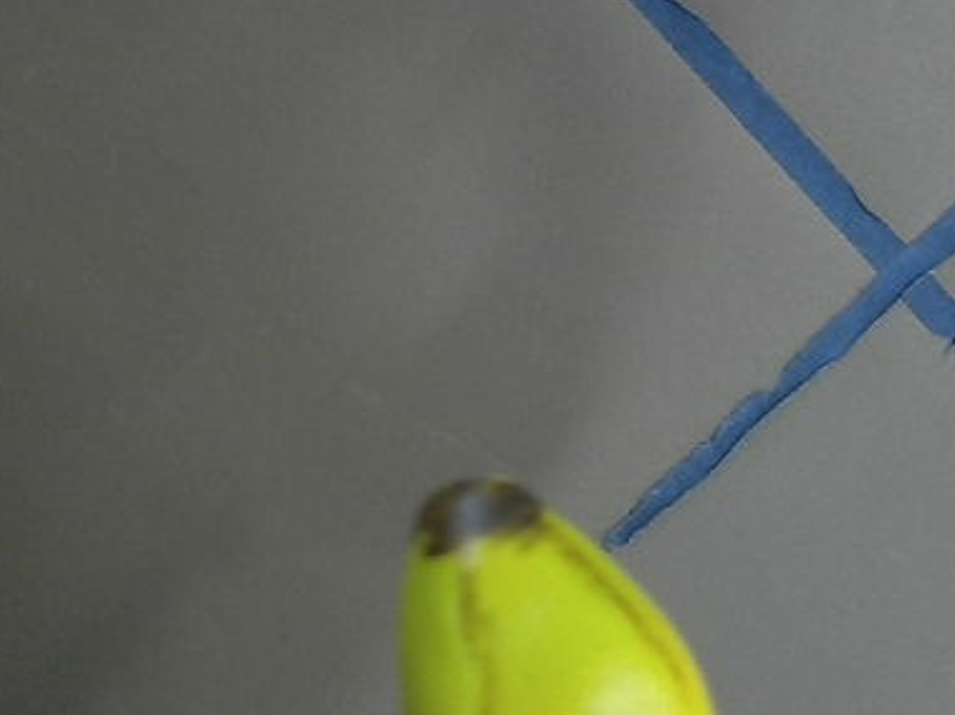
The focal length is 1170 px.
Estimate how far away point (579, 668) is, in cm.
16.8
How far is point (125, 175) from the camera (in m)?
0.286
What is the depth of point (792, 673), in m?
0.322
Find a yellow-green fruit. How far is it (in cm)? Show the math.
Location: (559, 713)
Opposite edges: (402, 679), (701, 679)
Apparent span = 701 - 402 = 299 px
Real span ≈ 4.5 cm
Depth = focal length * real span / apparent span = 1170 * 4.5 / 299 = 17.6 cm
